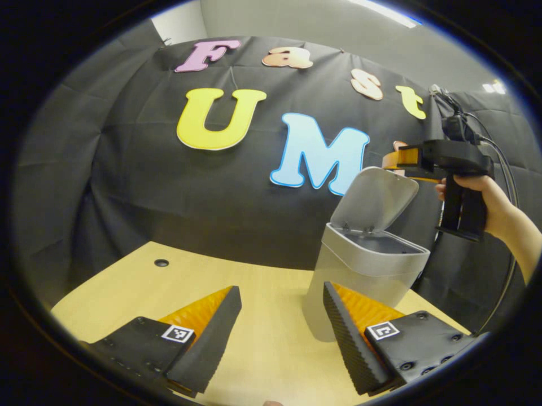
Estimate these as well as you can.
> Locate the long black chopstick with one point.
Not found.
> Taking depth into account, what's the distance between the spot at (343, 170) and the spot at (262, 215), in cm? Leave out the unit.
40.1
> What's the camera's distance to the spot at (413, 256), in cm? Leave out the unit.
25.7
